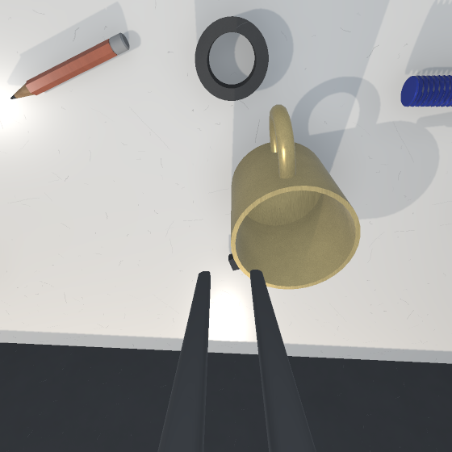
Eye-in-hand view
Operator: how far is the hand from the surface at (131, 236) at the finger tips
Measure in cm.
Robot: roughly 19 cm
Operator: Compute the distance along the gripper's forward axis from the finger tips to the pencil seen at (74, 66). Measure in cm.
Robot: roughly 14 cm
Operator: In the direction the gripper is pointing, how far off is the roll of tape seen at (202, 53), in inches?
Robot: roughly 5 in
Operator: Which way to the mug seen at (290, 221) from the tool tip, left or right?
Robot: right
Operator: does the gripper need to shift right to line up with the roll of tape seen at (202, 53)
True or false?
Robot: false
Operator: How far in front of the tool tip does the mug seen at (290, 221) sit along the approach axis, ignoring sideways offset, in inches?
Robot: roughly 5 in
